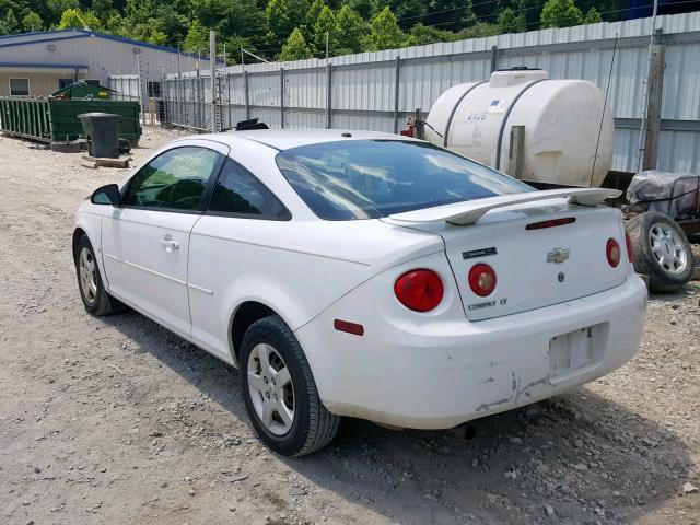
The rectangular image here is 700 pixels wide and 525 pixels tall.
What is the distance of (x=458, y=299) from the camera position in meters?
2.83

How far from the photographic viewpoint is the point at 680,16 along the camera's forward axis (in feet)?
31.5

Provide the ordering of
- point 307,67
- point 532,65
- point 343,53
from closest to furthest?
point 532,65 < point 307,67 < point 343,53

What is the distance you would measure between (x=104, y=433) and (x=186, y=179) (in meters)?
1.56

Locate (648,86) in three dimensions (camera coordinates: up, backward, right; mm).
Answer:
(2520, -9961, 4279)

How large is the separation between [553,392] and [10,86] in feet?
174

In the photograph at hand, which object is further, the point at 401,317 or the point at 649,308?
the point at 649,308

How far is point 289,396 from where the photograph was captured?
3.40m

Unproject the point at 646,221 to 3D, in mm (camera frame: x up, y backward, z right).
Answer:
(376, -6363, 2723)

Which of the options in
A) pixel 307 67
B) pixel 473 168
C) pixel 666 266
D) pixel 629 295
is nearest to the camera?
pixel 629 295

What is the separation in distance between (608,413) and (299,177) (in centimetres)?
220

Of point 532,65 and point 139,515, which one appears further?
point 532,65

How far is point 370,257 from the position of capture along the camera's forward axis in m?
2.87

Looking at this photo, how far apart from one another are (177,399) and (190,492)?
106 centimetres

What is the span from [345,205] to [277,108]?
19.8 metres

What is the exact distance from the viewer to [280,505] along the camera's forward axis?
121 inches

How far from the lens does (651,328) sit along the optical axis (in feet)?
17.8

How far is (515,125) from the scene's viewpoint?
8.46 metres

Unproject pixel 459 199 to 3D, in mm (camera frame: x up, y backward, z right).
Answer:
(325, -3582, 567)

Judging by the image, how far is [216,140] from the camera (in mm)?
4145

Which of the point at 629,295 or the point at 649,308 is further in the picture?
the point at 649,308

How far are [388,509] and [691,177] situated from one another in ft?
19.1

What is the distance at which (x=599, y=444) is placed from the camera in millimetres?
3590
